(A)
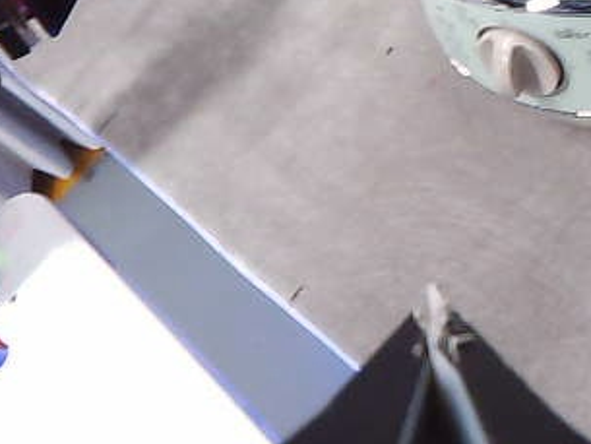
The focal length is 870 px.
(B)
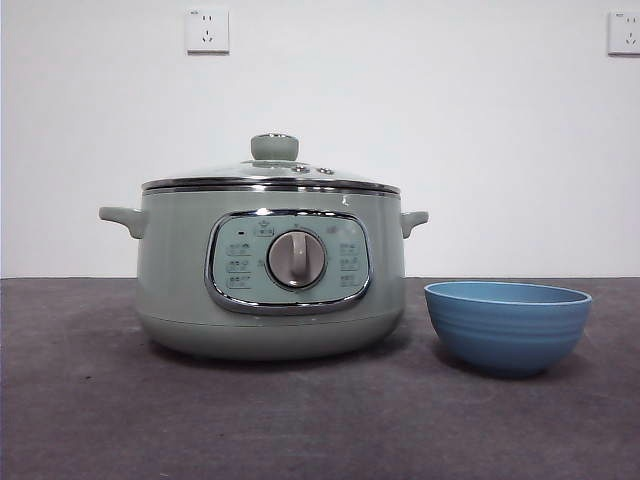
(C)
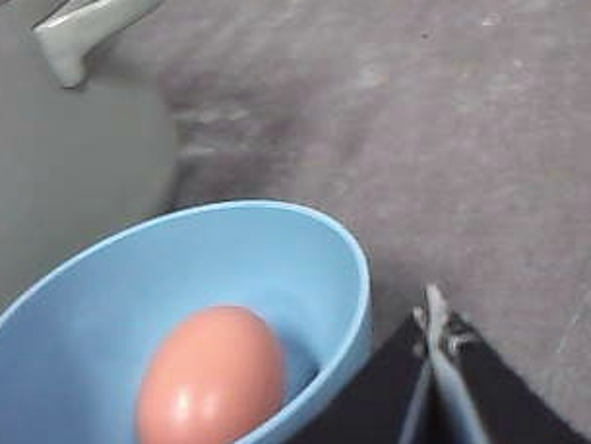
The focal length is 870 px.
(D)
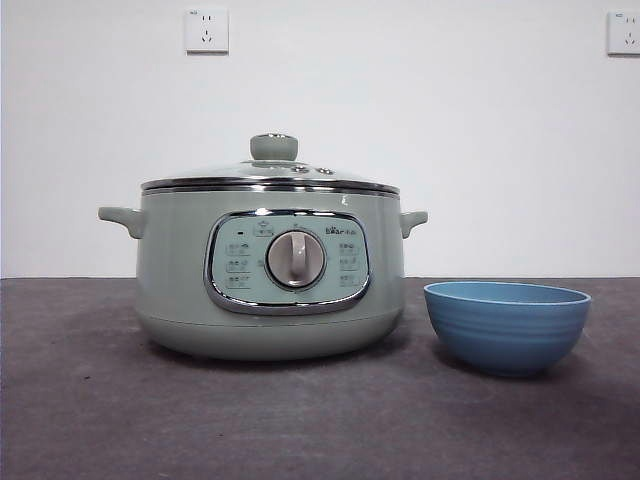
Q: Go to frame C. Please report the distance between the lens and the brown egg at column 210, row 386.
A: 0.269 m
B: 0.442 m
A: A
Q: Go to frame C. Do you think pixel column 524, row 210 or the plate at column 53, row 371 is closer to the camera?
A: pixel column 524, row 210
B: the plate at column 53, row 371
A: B
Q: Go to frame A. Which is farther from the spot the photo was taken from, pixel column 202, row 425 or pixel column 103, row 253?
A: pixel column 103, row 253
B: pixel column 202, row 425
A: A
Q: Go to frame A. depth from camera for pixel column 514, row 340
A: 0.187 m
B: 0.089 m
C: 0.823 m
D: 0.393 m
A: D
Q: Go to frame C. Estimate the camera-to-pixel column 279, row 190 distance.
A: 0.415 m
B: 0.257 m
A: A
